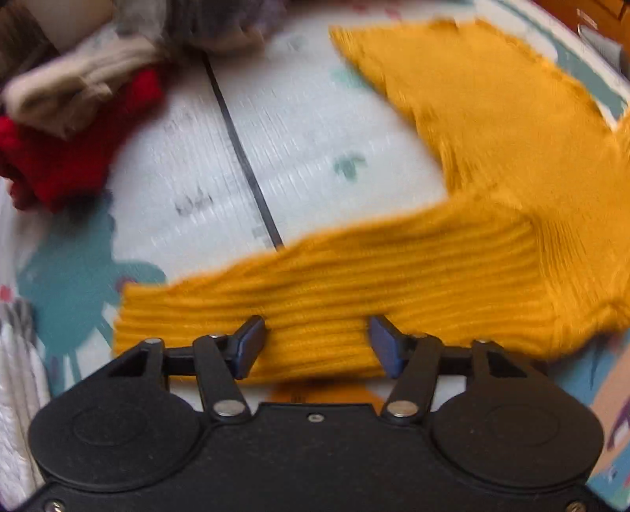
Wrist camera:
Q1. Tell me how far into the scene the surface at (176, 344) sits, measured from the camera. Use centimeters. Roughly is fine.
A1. 16 cm

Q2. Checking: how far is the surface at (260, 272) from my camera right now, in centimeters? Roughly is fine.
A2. 18 cm

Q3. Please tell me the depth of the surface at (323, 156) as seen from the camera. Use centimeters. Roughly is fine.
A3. 22 cm

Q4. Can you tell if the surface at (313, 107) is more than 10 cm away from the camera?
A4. Yes

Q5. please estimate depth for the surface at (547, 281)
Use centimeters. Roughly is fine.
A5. 16 cm

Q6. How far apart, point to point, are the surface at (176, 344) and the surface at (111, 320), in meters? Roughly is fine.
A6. 0.08 m

